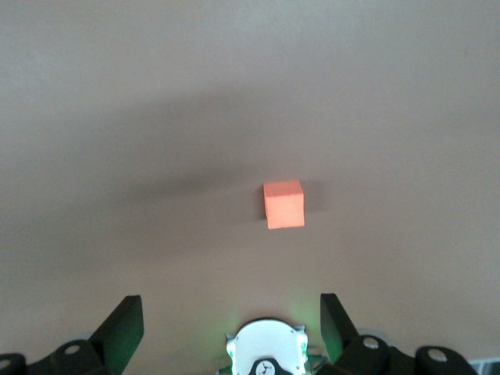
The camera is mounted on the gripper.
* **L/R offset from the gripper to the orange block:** 6.3 cm right
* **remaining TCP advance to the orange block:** 33.0 cm
